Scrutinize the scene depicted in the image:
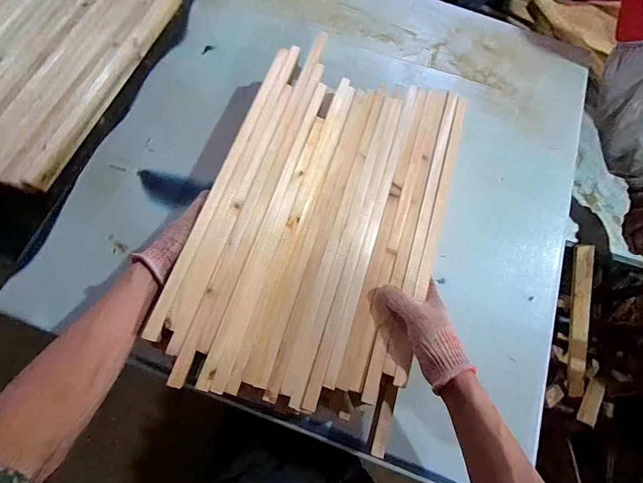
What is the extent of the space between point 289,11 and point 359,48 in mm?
182

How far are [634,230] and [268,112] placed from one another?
87.0 cm

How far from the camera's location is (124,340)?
38.4 cm

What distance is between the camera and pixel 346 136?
0.522m

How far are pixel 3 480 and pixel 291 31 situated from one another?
0.792m

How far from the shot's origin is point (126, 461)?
111.7 centimetres

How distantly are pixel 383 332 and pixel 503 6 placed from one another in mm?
1095

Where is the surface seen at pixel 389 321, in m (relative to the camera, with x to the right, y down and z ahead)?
(0.089, 0.105, 0.422)

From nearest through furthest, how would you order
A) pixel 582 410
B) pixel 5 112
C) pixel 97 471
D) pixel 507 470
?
pixel 507 470 → pixel 5 112 → pixel 582 410 → pixel 97 471

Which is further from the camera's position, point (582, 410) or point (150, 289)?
point (582, 410)

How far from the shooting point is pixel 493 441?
1.148ft

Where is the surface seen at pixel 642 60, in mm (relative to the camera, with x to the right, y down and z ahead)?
(637, -359, 644)

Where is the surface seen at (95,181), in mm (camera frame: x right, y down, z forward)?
(-385, -101, 553)

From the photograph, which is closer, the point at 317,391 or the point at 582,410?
the point at 317,391

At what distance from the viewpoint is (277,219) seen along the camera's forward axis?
468 millimetres

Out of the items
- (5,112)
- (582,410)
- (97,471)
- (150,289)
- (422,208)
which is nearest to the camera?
(150,289)

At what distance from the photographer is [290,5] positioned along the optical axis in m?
0.706

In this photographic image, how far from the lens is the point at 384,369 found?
407 millimetres

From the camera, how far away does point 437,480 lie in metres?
0.449

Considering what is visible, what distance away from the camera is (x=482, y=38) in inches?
27.81

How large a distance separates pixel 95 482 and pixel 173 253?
3.731ft

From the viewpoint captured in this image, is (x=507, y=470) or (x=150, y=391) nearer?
(x=507, y=470)

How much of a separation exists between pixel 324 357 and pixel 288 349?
1.88 inches
